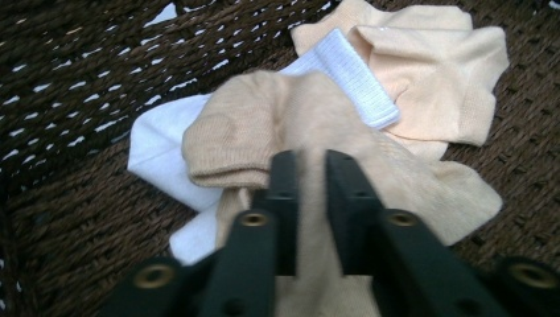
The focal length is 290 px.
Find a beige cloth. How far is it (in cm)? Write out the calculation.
Pixel: (437, 62)
Edges: (318, 22), (493, 109)
Size in the image = sqrt((493 - 318)^2 + (109 - 22)^2) = 195 px
True size ≈ 12.6 cm
Depth = focal length * true size / size in the image = 290 * 12.6 / 195 = 18.7 cm
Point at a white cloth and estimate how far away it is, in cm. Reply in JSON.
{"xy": [156, 161], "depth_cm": 14.6}
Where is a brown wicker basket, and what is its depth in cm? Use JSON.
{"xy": [94, 66], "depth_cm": 14.5}
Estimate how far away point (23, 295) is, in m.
0.133
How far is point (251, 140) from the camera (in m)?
0.107
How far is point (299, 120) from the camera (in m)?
0.117
